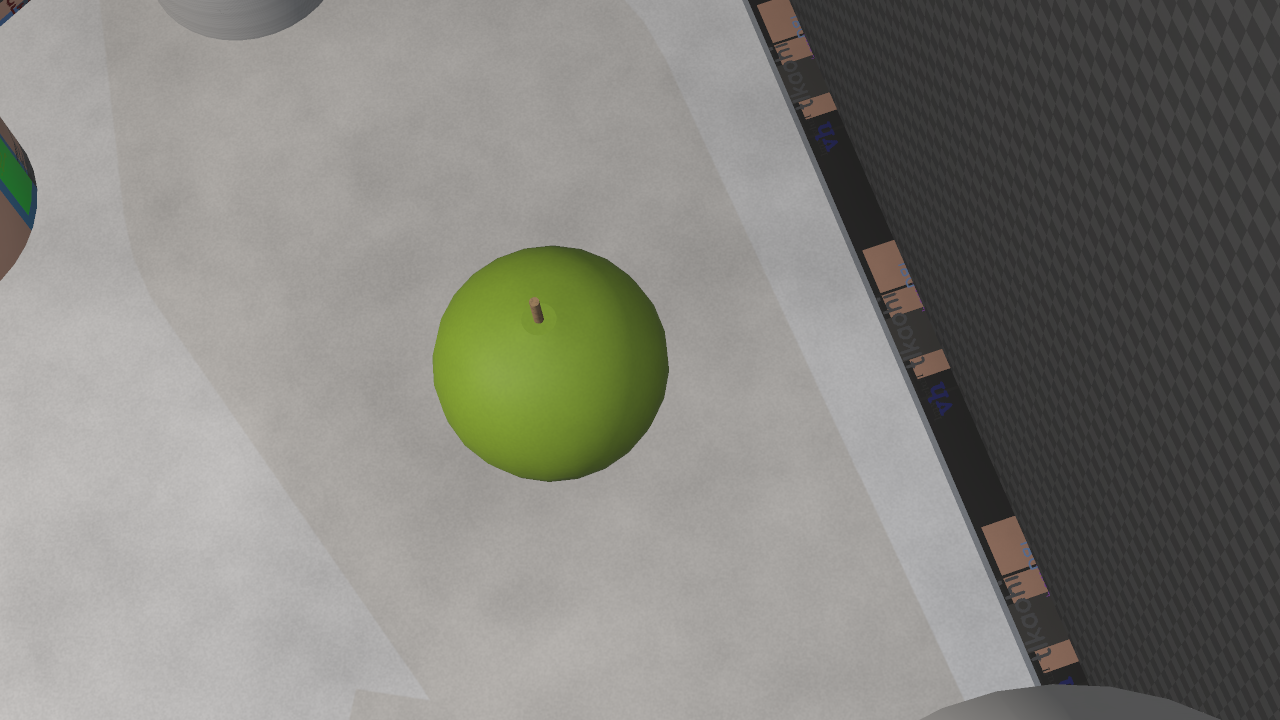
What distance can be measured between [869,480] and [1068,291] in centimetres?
52.7

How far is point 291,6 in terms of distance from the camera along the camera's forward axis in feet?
1.923

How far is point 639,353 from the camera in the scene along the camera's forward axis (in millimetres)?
495

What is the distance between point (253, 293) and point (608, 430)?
0.125 meters

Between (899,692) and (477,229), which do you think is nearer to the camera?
(899,692)

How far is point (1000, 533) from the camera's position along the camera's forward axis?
1303 mm

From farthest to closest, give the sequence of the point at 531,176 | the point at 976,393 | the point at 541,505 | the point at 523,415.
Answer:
1. the point at 976,393
2. the point at 531,176
3. the point at 541,505
4. the point at 523,415

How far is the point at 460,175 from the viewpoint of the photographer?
570 mm

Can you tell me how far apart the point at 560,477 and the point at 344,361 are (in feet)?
0.265

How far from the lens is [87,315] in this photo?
22.06 inches

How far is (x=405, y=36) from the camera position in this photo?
589 millimetres

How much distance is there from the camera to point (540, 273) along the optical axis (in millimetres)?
496

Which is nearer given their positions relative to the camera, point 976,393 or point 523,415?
point 523,415

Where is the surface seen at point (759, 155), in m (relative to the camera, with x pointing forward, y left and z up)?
(0.566, -0.034, 0.058)

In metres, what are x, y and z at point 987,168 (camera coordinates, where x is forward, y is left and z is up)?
(1.097, -0.191, 0.105)

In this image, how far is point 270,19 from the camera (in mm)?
586

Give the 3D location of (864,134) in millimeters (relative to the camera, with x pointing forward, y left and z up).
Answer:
(1373, -155, 155)

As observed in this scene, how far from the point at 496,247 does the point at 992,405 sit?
2.486ft

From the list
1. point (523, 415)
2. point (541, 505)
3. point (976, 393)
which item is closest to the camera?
point (523, 415)

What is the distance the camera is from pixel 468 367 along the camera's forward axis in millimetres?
492

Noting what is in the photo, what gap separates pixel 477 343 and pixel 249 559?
0.093 m

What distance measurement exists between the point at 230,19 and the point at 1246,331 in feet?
1.422
